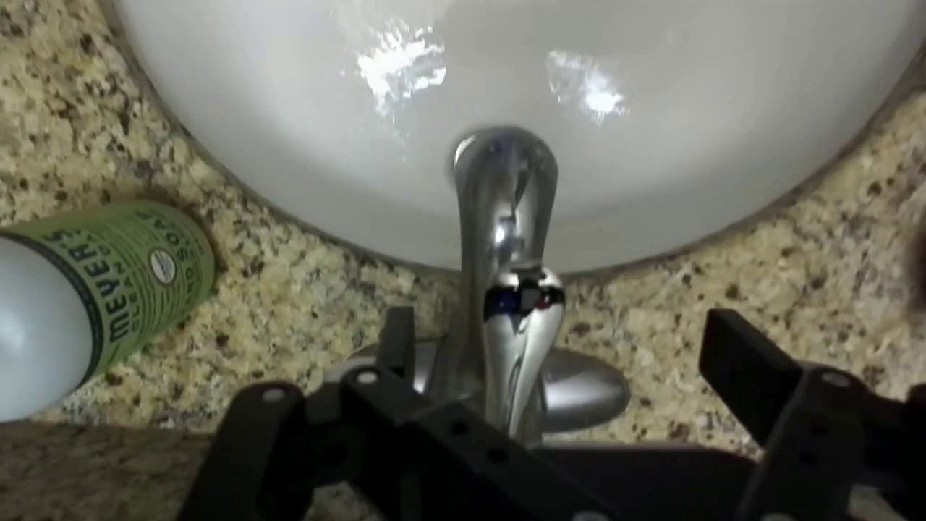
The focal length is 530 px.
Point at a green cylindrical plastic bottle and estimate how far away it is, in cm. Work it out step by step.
Pixel: (119, 285)
Opposite edges: (78, 210), (112, 363)
Span in the image = sqrt((112 - 78)^2 + (363 - 210)^2) = 157 px
Actual span: about 6.4 cm
Depth = focal length * actual span / span in the image = 530 * 6.4 / 157 = 21.6 cm
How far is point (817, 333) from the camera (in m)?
0.28
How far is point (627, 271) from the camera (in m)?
0.28
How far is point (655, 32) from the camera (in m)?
0.25
